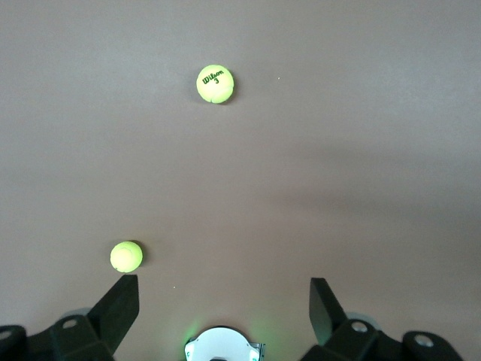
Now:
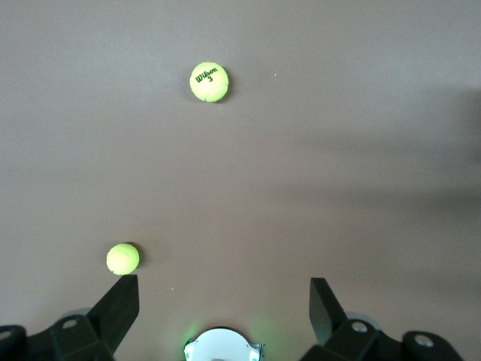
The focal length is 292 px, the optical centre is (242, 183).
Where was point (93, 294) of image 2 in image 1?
[95, 292]
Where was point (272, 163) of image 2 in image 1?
[274, 164]
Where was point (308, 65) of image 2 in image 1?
[311, 69]
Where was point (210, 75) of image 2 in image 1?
[216, 77]
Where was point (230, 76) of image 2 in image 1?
[235, 78]
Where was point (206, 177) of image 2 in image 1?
[210, 177]
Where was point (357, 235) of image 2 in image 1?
[357, 236]
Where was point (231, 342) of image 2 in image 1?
[231, 341]
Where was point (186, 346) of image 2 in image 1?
[187, 345]
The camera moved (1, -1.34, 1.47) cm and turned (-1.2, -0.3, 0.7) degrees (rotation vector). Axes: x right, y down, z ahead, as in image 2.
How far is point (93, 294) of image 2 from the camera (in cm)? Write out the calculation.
Same point in image 1: (95, 292)
Lens distortion: small
Corrected for the turn = (95, 292) rotated by (1.2, 0.3, -0.7) degrees = (99, 287)
Disparity in y = 287 − 294 = -7 px, too small to triangulate
Depth ≈ 70.7 cm
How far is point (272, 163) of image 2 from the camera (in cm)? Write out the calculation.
Same point in image 1: (274, 164)
Lens distortion: small
Corrected for the turn = (274, 164) rotated by (1.2, 0.3, -0.7) degrees = (275, 157)
Disparity in y = 157 − 163 = -6 px, too small to triangulate
Depth ≈ 59.7 cm
